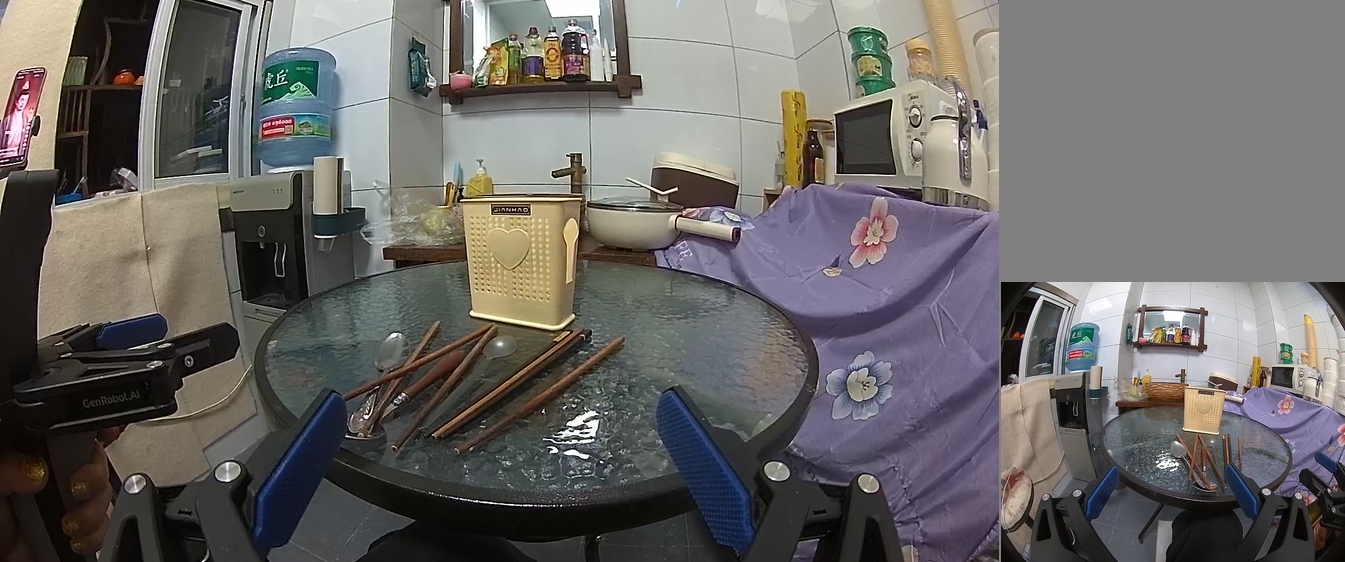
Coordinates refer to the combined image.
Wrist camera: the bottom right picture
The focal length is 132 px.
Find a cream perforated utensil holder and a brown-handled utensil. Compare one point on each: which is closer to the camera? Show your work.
Cream perforated utensil holder: at (1203, 409), depth ≈ 43.5 cm
Brown-handled utensil: at (1203, 454), depth ≈ 30.7 cm
Comparison: 30.7 < 43.5
Answer: brown-handled utensil
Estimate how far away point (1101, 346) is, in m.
0.85
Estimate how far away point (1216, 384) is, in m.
1.16
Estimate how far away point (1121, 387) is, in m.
0.99
